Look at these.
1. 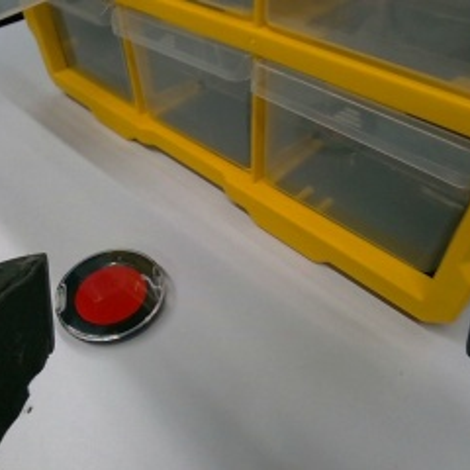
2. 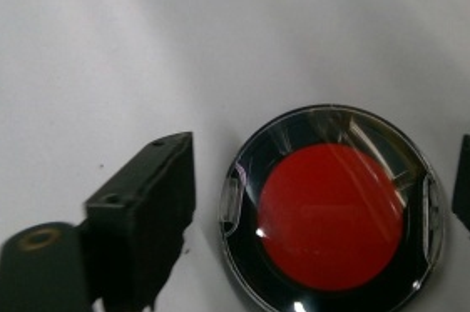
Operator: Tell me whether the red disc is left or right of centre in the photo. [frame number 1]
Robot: Left.
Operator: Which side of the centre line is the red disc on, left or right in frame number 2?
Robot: Right.
